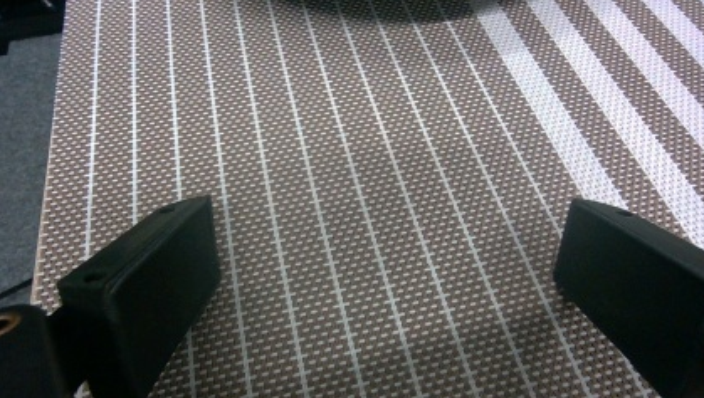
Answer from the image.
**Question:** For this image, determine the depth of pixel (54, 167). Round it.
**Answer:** approximately 4 in

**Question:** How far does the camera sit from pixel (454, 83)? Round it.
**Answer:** approximately 5 in

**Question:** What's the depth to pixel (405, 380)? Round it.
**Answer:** approximately 3 in

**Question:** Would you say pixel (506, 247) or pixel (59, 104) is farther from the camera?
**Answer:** pixel (59, 104)

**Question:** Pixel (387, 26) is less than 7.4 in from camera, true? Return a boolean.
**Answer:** true

